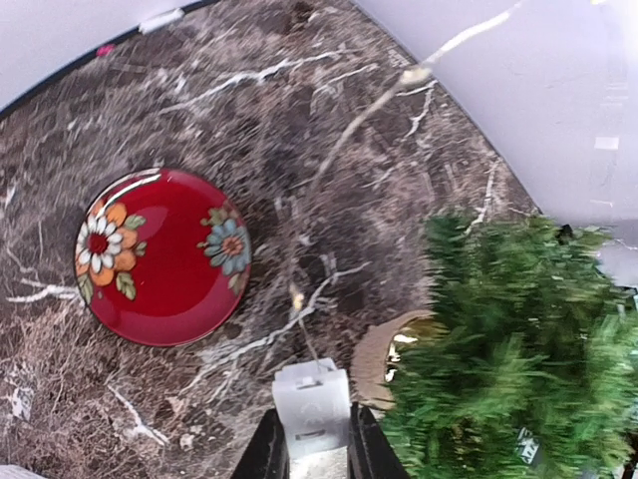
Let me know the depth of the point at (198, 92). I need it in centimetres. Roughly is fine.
34 centimeters

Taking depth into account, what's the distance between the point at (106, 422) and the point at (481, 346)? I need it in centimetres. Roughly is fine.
29 centimeters

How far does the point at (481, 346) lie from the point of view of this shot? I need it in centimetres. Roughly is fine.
15 centimeters

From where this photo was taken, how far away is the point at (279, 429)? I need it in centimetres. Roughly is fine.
8 centimeters

